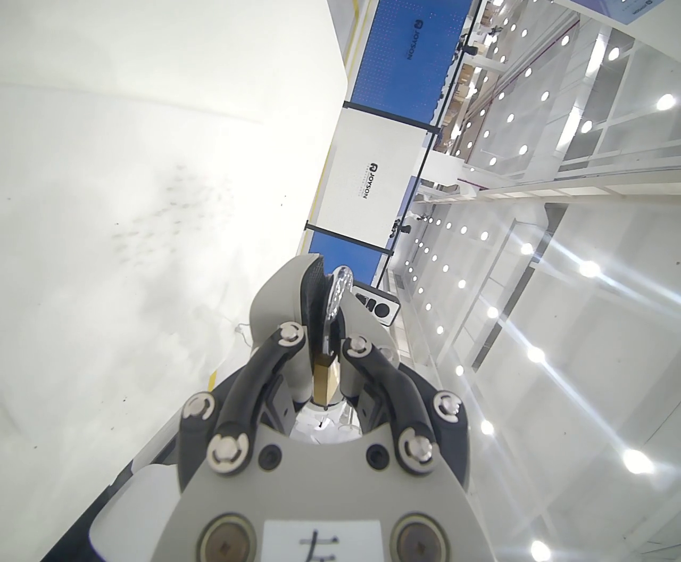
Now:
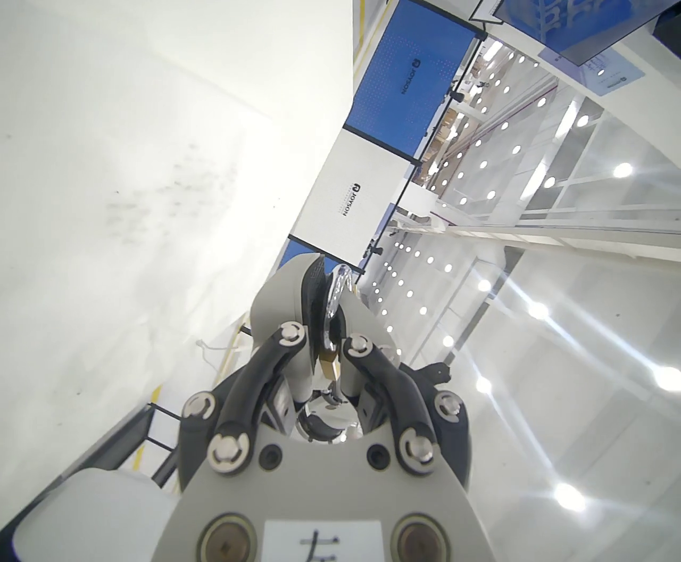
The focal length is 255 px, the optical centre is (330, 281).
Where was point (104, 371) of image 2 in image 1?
[144, 378]
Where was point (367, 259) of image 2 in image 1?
[394, 239]
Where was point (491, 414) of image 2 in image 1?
[546, 383]
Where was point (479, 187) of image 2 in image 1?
[509, 144]
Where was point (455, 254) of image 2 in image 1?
[490, 220]
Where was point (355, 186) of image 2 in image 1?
[372, 166]
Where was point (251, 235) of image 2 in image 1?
[262, 236]
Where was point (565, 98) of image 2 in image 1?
[590, 32]
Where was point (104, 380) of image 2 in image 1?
[145, 386]
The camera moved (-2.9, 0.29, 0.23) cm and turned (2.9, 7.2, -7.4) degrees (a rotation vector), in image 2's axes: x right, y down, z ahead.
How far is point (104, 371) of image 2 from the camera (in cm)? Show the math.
Match in image 1: (144, 378)
Lens distortion: too large to triangulate
Depth by eye ~ 22.2 cm
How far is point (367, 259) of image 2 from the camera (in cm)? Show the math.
Match in image 1: (394, 239)
Lens distortion: small
With the camera's turn undone = (394, 239) rotated by (-2.9, -7.2, 7.4) degrees = (364, 259)
Disparity in x = 364 - 367 = -3 px, too small to triangulate
Depth by eye ~ 319.5 cm
